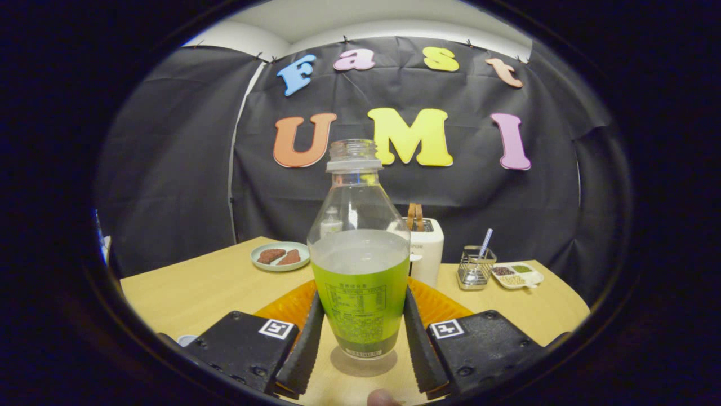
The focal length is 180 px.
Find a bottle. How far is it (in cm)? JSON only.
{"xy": [359, 254], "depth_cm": 9.4}
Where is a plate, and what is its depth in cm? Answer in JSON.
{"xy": [289, 246], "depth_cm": 64.7}
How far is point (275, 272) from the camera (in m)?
0.46
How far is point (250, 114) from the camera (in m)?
0.76
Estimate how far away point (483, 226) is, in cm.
58.7
